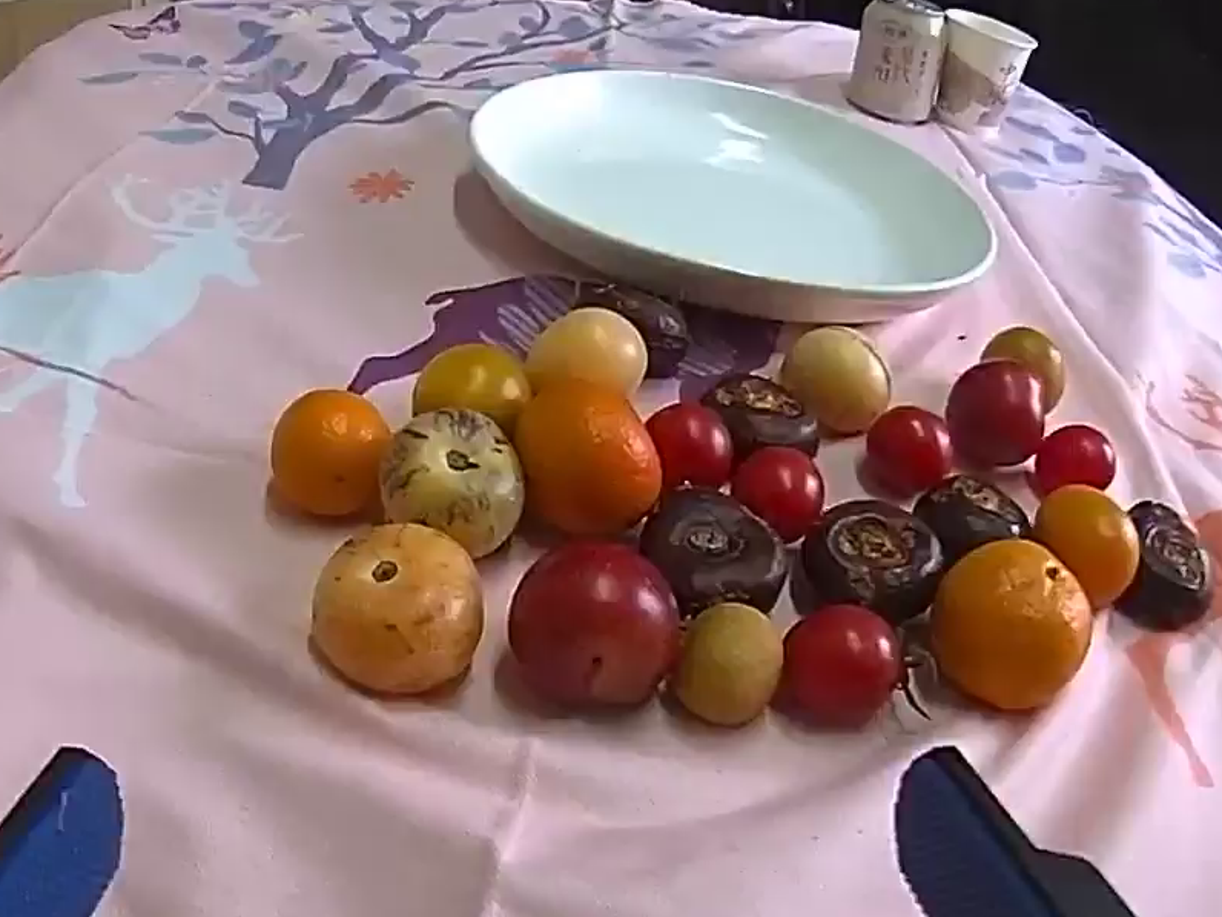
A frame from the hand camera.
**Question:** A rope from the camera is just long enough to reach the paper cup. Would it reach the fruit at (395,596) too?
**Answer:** Yes.

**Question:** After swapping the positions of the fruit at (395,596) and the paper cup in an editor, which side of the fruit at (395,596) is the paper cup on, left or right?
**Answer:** Left.

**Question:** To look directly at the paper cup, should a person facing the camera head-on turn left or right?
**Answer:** Left.

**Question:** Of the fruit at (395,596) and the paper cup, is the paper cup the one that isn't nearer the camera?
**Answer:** Yes.

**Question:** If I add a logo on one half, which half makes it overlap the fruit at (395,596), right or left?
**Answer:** Left.

